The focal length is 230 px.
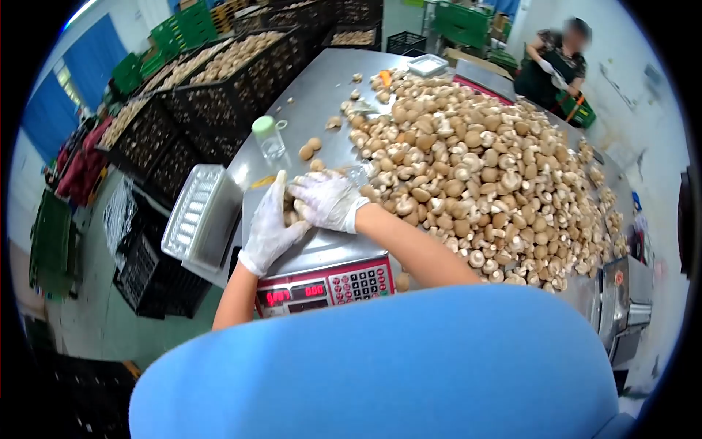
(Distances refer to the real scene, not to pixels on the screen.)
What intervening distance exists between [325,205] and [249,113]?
0.687 meters

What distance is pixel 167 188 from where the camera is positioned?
0.938 meters

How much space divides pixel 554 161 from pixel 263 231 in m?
0.673

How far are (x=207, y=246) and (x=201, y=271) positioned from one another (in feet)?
0.370

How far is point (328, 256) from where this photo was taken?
0.430m

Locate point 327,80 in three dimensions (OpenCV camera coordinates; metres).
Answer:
(-0.104, -0.605, 0.816)

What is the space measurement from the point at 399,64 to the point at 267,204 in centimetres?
93.4

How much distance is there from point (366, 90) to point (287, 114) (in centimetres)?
33.0

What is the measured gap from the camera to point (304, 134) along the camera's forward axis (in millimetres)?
707

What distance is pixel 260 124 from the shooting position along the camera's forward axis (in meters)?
0.538

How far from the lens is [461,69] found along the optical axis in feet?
2.493

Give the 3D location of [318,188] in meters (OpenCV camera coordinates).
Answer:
(-0.059, -0.060, 0.387)

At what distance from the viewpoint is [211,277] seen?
0.514 meters

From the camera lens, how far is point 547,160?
0.377 meters

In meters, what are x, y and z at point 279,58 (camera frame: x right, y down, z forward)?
(-0.320, -0.724, 0.761)

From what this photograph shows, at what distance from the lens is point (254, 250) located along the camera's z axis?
354 mm

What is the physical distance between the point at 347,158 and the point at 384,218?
350 millimetres

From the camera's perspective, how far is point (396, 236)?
343mm
